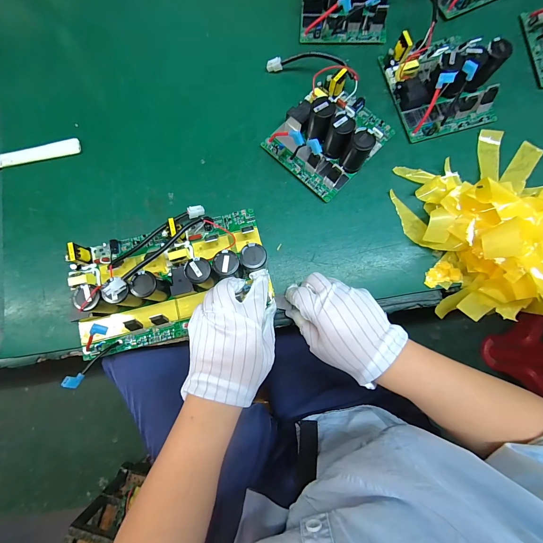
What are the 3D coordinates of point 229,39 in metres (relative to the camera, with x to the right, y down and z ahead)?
(-0.063, -0.343, 0.412)

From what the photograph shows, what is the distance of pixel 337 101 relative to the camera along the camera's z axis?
1.270ft

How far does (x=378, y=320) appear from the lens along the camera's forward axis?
0.29 metres

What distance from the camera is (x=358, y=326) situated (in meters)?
0.28

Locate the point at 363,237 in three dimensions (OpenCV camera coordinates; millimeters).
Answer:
(118, -45, 363)

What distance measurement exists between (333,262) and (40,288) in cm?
37.9

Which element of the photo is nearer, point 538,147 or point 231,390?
point 231,390

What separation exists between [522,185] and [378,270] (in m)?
0.22

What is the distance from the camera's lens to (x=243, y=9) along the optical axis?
413 mm

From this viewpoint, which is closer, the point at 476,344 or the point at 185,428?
the point at 185,428

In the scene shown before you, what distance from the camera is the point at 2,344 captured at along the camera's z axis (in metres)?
0.34

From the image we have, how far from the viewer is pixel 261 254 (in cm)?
30.3

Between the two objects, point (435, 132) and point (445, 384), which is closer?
point (445, 384)

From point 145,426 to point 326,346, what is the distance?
0.948 ft

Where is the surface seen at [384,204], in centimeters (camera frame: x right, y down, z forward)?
(14.8, -8.9, 37.2)

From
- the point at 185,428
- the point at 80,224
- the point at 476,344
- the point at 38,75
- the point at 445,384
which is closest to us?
the point at 185,428

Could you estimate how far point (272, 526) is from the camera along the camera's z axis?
1.043 feet

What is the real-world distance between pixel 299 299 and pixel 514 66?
0.46 m

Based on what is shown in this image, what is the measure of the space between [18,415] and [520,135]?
1566mm

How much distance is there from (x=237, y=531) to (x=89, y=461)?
954 mm

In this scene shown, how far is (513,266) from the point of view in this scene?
0.29 meters

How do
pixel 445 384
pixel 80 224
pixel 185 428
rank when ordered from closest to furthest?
1. pixel 185 428
2. pixel 445 384
3. pixel 80 224

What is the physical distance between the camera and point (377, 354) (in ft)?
0.88
